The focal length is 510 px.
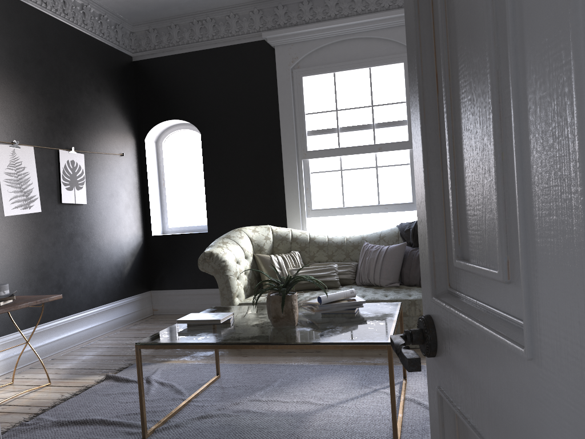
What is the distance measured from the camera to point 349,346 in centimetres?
258

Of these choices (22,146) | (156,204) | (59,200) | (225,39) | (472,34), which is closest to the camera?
(472,34)

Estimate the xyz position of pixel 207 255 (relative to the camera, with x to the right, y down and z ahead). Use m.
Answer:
(-0.83, 0.25, 4.92)

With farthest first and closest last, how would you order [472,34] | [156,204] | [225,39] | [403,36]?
[156,204] → [225,39] → [403,36] → [472,34]

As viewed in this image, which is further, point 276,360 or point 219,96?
point 219,96

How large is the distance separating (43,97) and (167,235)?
2362 mm

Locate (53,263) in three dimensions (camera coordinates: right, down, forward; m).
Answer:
(-2.46, 0.35, 5.21)

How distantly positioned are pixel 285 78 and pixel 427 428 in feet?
15.1

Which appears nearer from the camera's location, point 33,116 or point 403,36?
point 33,116

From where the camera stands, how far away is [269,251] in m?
5.63

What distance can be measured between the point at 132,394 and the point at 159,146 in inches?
168

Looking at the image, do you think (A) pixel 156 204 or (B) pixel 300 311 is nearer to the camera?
(B) pixel 300 311

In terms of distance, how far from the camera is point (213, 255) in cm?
492

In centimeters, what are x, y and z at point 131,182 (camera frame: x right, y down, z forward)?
(-212, -62, 669)

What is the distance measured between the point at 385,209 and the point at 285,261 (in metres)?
1.46

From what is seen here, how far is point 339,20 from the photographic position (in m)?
5.90

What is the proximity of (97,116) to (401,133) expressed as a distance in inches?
143

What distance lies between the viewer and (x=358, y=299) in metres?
3.34

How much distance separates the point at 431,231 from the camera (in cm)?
90

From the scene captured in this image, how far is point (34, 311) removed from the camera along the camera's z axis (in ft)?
16.2

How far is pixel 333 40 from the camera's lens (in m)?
6.04

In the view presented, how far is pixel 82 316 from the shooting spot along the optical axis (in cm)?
557

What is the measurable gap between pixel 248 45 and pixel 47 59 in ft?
7.83
